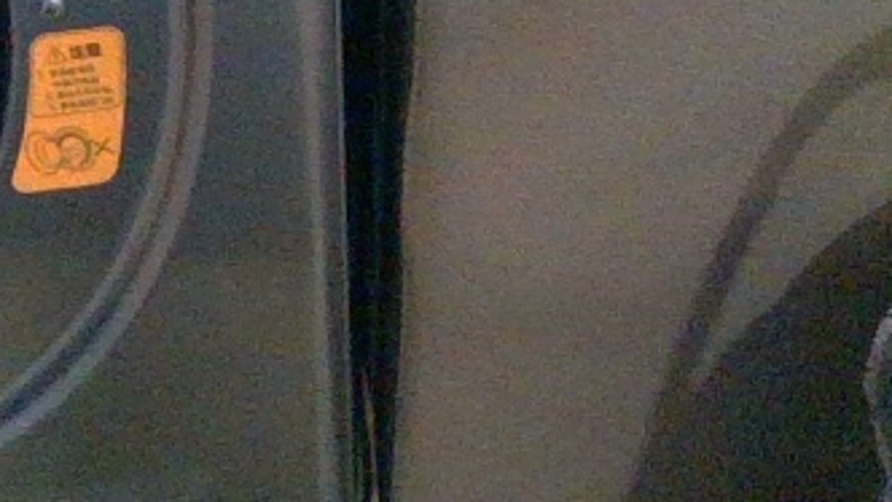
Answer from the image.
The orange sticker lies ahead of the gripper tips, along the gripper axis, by 230 millimetres.
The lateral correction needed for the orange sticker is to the left.
